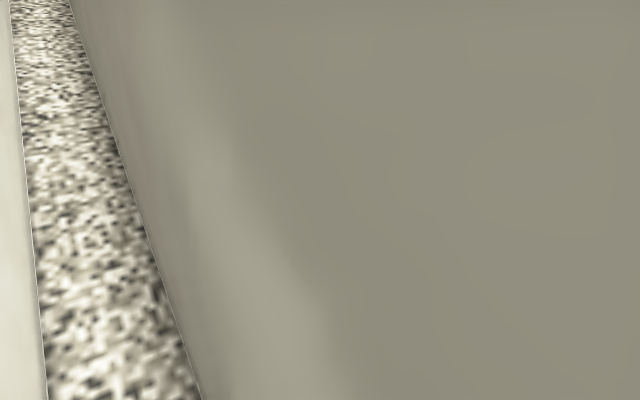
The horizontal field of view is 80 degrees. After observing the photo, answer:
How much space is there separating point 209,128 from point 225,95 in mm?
40

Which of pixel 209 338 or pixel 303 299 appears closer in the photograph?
pixel 303 299

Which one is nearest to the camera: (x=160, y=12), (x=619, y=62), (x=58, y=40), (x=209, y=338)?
(x=619, y=62)

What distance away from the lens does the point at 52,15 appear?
1441 mm

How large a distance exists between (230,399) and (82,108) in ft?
3.349

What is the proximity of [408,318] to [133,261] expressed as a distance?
2.545 ft

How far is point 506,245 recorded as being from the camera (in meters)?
0.065

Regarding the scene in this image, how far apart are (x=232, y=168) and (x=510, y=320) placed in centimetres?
14.7

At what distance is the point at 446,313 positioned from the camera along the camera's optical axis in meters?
0.082

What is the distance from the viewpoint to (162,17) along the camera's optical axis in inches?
9.41

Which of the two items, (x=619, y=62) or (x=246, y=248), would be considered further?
(x=246, y=248)

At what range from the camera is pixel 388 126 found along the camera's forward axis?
0.274 ft

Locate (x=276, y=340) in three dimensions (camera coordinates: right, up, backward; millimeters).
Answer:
(-22, -71, -192)

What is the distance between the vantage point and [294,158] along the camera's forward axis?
4.99 inches

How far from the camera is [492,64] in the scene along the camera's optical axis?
0.060m

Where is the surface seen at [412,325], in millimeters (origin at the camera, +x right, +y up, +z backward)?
(22, -31, -93)

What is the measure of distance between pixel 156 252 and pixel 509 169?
0.744m

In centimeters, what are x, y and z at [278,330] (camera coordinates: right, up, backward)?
(-2.0, -6.3, -18.5)

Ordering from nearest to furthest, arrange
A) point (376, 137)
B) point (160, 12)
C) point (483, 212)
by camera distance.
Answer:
1. point (483, 212)
2. point (376, 137)
3. point (160, 12)

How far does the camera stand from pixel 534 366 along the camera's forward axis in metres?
0.066

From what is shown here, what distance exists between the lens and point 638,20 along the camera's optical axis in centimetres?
4.3

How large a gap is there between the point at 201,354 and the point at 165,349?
0.688ft

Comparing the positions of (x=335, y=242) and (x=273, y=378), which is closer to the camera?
(x=335, y=242)
